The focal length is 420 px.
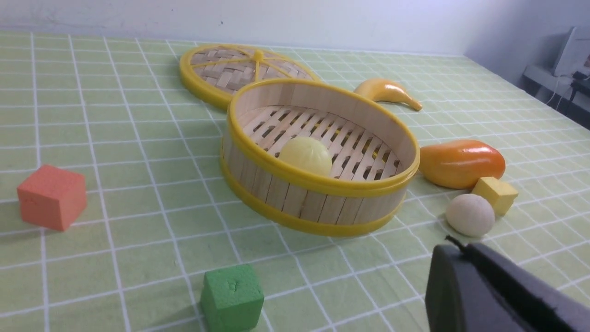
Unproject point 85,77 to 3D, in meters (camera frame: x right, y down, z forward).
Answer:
(-0.277, -0.123, 0.548)

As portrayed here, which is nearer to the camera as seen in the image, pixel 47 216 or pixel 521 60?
pixel 47 216

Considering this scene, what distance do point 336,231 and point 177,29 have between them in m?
0.49

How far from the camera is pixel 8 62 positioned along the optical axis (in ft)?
1.74

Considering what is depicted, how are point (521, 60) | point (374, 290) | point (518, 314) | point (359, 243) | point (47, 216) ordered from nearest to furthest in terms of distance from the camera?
point (518, 314)
point (47, 216)
point (374, 290)
point (359, 243)
point (521, 60)

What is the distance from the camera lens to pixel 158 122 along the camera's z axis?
19.85 inches

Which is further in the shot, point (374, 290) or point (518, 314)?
point (374, 290)

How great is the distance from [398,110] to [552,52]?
818 millimetres

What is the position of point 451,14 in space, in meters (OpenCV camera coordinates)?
(0.358, -0.366, 0.973)

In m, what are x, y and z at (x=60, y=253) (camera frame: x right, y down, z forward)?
(-0.184, 0.064, 0.325)

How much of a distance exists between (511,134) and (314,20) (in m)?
0.43

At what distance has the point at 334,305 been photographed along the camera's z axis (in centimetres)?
35.0

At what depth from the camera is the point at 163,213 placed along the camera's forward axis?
38.6 cm

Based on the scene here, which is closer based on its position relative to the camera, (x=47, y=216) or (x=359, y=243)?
(x=47, y=216)

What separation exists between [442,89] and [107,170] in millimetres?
685

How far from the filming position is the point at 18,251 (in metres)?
0.32

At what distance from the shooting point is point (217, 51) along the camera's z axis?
0.66m

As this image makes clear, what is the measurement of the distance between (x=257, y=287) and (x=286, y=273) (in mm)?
64

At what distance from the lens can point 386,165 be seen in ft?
1.61

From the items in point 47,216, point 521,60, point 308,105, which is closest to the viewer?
point 47,216

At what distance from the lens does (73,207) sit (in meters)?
0.35

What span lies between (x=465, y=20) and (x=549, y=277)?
0.74m

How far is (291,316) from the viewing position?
1.089ft
